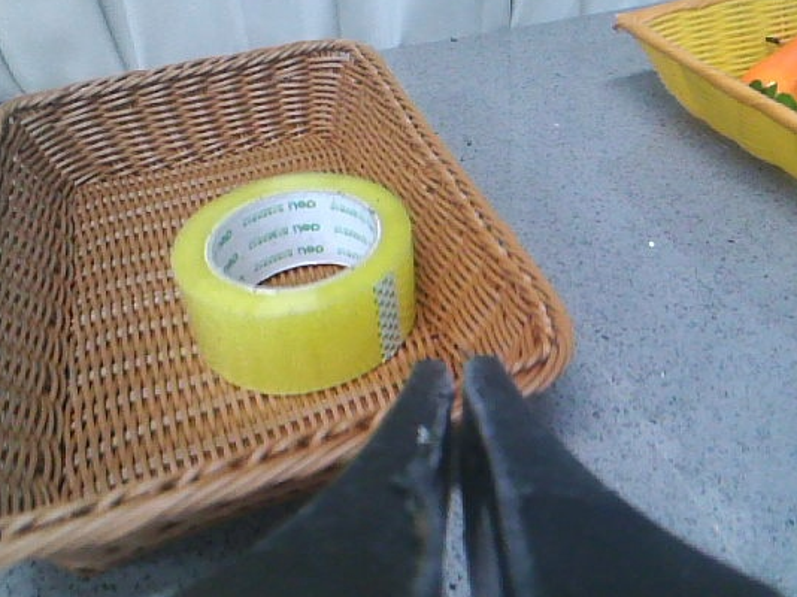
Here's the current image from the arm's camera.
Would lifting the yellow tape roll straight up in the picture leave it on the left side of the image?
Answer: Yes.
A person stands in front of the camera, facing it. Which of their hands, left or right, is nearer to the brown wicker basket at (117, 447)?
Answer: Right.
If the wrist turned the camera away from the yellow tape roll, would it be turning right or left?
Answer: Right.
